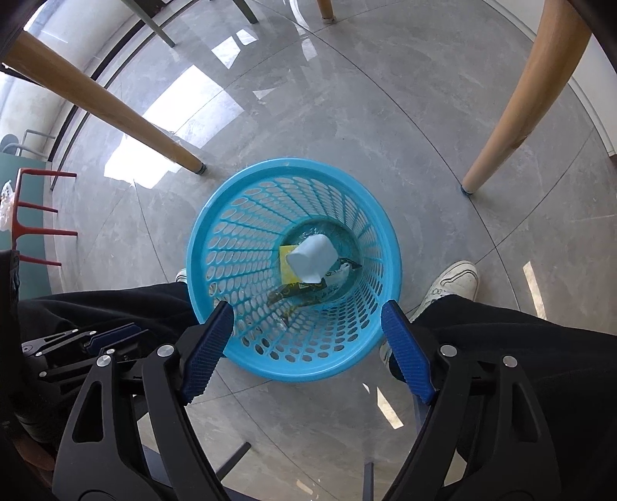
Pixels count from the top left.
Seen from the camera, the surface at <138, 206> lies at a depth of 65 centimetres.
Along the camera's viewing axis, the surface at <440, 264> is 45 centimetres out.
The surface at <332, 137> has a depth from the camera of 50 centimetres.
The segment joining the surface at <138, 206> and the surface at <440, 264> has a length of 89 centimetres.
